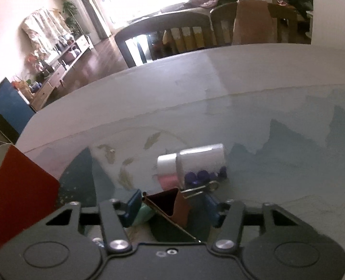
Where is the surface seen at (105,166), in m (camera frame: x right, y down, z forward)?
(-0.096, 0.037, 0.243)

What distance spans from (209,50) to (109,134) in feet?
0.936

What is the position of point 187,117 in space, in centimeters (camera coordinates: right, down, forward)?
(2.2, -3.2, 25.8)

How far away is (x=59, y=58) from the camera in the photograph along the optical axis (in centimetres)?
263.3

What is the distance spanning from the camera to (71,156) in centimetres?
27.8

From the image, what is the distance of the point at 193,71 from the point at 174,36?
1455 mm

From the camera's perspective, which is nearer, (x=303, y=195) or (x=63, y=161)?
(x=303, y=195)

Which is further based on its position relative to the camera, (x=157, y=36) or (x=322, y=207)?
(x=157, y=36)

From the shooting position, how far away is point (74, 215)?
0.072 meters

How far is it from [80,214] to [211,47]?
81.4 cm

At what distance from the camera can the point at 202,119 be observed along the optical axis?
0.816 feet

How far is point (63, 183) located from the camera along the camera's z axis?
0.247 metres

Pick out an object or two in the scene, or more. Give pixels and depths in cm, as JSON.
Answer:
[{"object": "binder clip", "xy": [169, 203], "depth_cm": 13.4}]

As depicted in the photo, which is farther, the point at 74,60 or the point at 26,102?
the point at 74,60

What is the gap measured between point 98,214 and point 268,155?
18.7 cm

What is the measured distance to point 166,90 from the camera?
31.3 cm

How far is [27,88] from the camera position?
1.834m

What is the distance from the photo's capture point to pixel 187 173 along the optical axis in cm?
16.9
